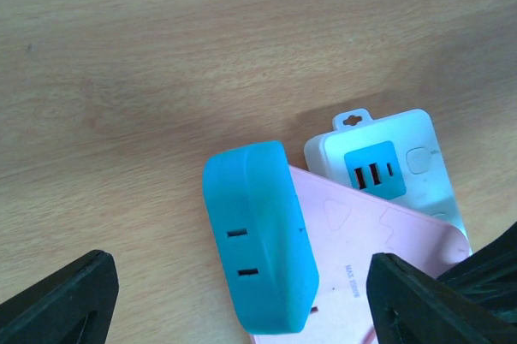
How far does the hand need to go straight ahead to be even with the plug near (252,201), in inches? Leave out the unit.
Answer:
0.9
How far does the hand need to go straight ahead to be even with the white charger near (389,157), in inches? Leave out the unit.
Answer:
4.3
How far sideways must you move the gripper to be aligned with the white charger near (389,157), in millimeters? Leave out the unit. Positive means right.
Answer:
+87
